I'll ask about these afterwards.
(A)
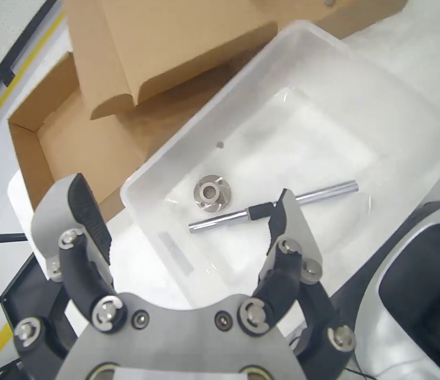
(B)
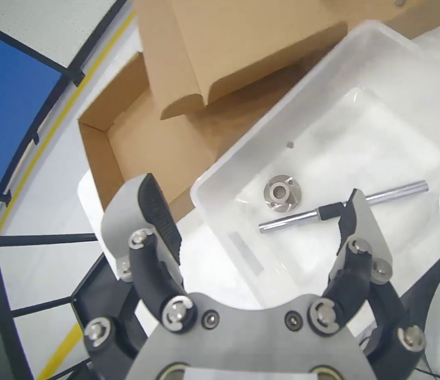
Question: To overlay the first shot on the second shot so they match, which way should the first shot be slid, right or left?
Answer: right

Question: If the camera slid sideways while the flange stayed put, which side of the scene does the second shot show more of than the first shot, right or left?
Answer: left

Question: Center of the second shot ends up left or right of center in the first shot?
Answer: left

